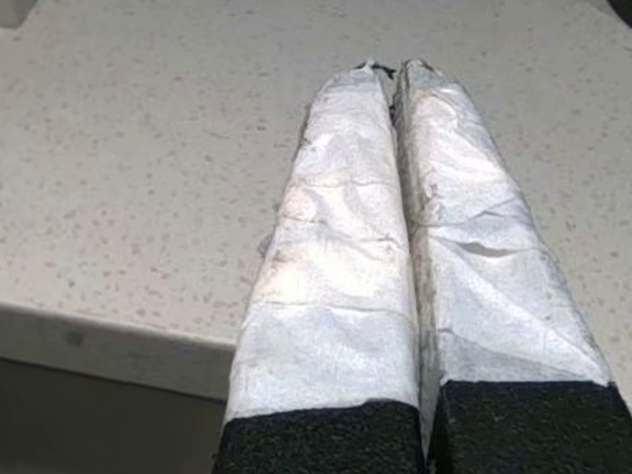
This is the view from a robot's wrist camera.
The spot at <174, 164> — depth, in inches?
16.2 in
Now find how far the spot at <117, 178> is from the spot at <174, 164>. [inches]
1.0 in
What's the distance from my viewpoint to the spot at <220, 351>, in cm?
35.0 cm
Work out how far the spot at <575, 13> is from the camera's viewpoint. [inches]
19.5 in
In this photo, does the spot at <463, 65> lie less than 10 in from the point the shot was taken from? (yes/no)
no
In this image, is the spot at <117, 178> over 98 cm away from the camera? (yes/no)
no
